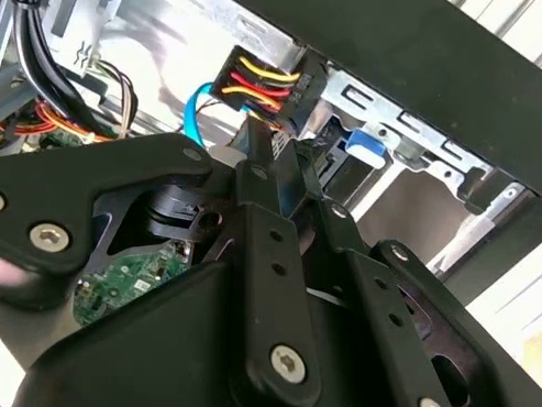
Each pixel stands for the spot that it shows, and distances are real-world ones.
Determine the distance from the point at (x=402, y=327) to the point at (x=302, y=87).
Just about 3 in.
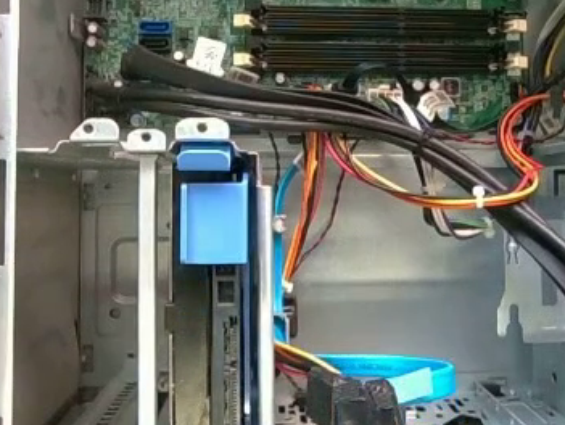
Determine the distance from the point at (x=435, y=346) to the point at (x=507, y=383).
Just about 2 in.
